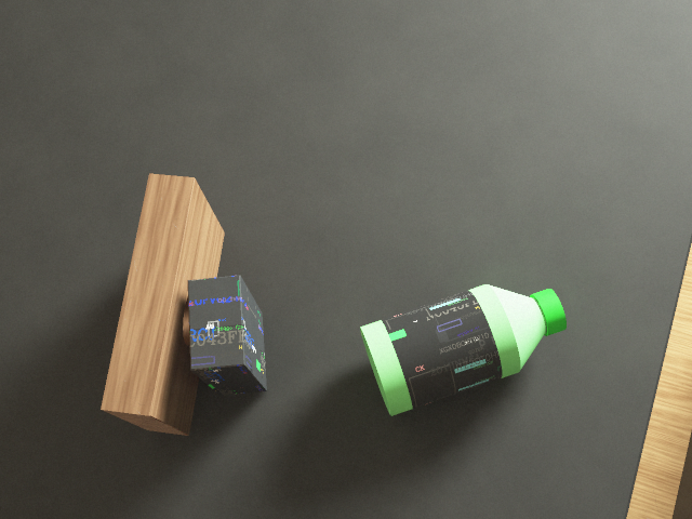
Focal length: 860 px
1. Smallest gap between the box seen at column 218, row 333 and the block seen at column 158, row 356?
0.5 cm
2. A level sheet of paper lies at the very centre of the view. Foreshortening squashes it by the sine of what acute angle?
72°
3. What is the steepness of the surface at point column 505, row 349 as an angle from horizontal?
36°
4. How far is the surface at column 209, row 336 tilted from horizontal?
0°
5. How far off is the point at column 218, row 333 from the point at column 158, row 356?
4.0 cm
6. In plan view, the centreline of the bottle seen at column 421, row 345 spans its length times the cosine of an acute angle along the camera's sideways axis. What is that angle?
19°
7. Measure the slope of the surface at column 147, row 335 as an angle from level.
0°
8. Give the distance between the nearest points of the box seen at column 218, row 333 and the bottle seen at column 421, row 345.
7.1 cm
